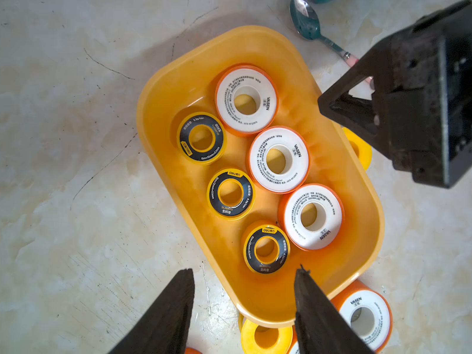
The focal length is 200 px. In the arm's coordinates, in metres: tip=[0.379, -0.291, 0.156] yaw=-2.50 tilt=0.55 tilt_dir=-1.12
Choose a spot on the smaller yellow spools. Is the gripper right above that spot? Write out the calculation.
Smaller yellow spools: pixel (231, 211)
Where the gripper would land: (225, 227)
Gap right in the picture ≈ 0.006 m
Gap up in the picture ≈ 0.018 m
Picture right, in the arm's axes = (cos(yaw), sin(yaw)) = (cos(-2.50), sin(-2.50)) = (-0.801, -0.598)
Picture up, in the arm's axes = (-sin(yaw), cos(yaw)) = (0.598, -0.801)
Move = gap right * picture right + gap up * picture up = 0.006 * (-0.801, -0.598) + 0.018 * (0.598, -0.801) = (0.006, -0.018) m
Target = tip + move = (0.379, -0.291) + (0.006, -0.018) = (0.385, -0.309) m
Length of the move = sqrt(0.006^2 + (-0.018)^2) = 0.019 m
Lined up (within 0.02 m)? 0.019 < 0.02, so yes
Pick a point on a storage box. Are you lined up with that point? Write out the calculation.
Storage box: pixel (162, 101)
Where the gripper would land: (225, 227)
Gap right in the picture ≈ -0.063 m
Gap up in the picture ≈ 0.119 m
Picture right, in the arm's axes = (cos(yaw), sin(yaw)) = (cos(-2.50), sin(-2.50)) = (-0.801, -0.598)
Picture up, in the arm's axes = (-sin(yaw), cos(yaw)) = (0.598, -0.801)
Move = gap right * picture right + gap up * picture up = -0.063 * (-0.801, -0.598) + 0.119 * (0.598, -0.801) = (0.122, -0.058) m
Target = tip + move = (0.379, -0.291) + (0.122, -0.058) = (0.501, -0.349) m
Length of the move = sqrt(0.122^2 + (-0.058)^2) = 0.135 m
Lined up (within 0.02 m)? 0.135 >= 0.02, so no
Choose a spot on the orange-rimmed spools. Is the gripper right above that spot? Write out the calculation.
Orange-rimmed spools: pixel (297, 153)
Where the gripper would land: (225, 227)
Gap right in the picture ≈ 0.078 m
Gap up in the picture ≈ 0.078 m
Picture right, in the arm's axes = (cos(yaw), sin(yaw)) = (cos(-2.50), sin(-2.50)) = (-0.801, -0.598)
Picture up, in the arm's axes = (-sin(yaw), cos(yaw)) = (0.598, -0.801)
Move = gap right * picture right + gap up * picture up = 0.078 * (-0.801, -0.598) + 0.078 * (0.598, -0.801) = (-0.016, -0.109) m
Target = tip + move = (0.379, -0.291) + (-0.016, -0.109) = (0.363, -0.400) m
Length of the move = sqrt((-0.016)^2 + (-0.109)^2) = 0.110 m
Lined up (within 0.02 m)? 0.110 >= 0.02, so no
